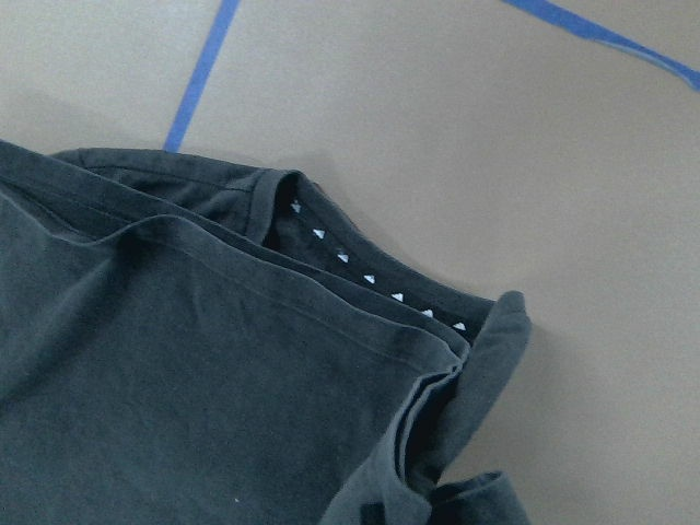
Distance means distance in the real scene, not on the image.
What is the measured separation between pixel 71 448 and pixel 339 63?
0.276 meters

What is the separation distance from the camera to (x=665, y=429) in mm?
288

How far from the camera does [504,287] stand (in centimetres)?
29.3

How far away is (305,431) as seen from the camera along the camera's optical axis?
27.9cm

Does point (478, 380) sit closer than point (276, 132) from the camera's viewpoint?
Yes

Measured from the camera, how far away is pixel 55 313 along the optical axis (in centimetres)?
29.8

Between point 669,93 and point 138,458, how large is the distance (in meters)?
0.358

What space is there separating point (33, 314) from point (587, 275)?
326 millimetres

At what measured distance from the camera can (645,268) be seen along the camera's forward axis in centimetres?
28.1

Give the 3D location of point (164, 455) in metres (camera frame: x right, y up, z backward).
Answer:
(-0.106, -0.111, -0.287)

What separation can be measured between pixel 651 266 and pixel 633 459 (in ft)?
0.370

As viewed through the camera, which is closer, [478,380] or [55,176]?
[478,380]

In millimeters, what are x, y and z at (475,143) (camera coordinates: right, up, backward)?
(71, 67, -288)

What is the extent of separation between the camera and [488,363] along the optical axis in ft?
0.788

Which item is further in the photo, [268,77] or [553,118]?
[268,77]

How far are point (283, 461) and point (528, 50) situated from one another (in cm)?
26.3

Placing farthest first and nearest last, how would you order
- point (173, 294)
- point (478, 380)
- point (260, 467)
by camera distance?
point (173, 294), point (260, 467), point (478, 380)

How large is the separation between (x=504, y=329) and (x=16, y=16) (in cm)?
35.6

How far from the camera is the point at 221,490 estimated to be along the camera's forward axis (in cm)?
27.9

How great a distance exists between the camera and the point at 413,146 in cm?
29.4

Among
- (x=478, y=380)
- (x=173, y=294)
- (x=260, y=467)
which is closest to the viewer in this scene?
(x=478, y=380)

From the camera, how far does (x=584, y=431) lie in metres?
0.294

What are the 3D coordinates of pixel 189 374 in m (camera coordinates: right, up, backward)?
(-0.093, -0.066, -0.291)
